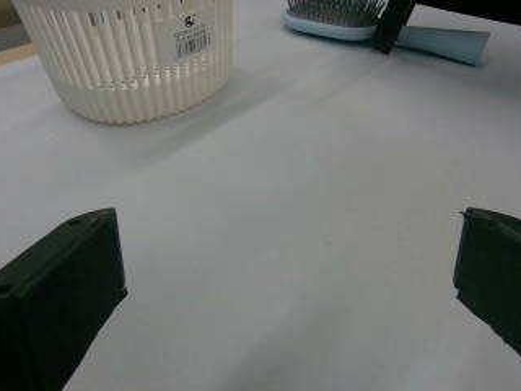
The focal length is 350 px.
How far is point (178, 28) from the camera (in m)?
0.234
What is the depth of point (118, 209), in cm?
20.9
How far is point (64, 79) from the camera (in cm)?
25.2
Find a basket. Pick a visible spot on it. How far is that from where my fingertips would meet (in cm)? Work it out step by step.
Where the fingertips would meet: pixel (290, 219), depth ≈ 11.4 cm
Basket: pixel (135, 56), depth ≈ 23.5 cm
Ahead = object depth - fingertip depth = 23.5 - 11.4 = 12.1 cm
Right of the fingertips ≈ -9.3 cm
Down from the fingertips ≈ -10.1 cm
Total distance = √(ahead² + right² + down²) = √(12.1² + (-9.3)² + (-10.1)²) = 18.3 cm
